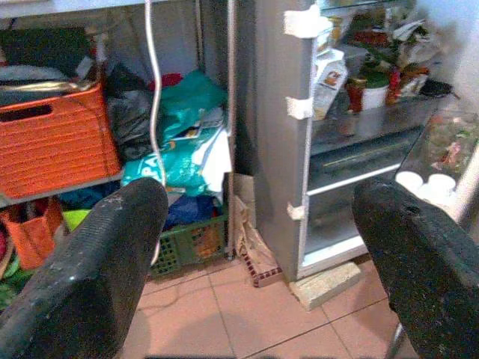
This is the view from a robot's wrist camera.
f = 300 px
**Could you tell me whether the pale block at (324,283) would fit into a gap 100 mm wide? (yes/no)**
Yes

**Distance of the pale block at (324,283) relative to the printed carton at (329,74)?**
Approximately 570 mm

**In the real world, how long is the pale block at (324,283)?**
Approximately 214 mm

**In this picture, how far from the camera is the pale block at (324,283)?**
Approximately 872 mm

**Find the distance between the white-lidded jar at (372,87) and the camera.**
Approximately 767 mm

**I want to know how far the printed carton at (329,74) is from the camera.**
Approximately 683 mm

